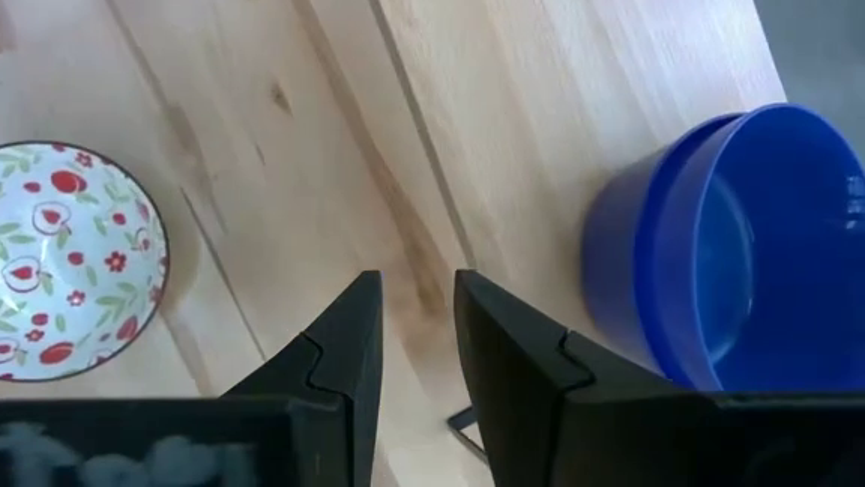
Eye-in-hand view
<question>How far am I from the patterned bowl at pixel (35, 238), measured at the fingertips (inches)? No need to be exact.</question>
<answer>About 11 inches.</answer>
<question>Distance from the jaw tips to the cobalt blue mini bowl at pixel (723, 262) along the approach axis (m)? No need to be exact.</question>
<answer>0.11 metres or so.</answer>
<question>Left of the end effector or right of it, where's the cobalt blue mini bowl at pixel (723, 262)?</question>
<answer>Looks like right.</answer>
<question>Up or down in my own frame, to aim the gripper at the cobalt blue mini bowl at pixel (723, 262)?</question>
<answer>The gripper should go down.</answer>
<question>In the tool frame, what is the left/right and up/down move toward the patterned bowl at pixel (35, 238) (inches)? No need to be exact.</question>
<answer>The gripper should go 8 inches left and 2 inches down.</answer>
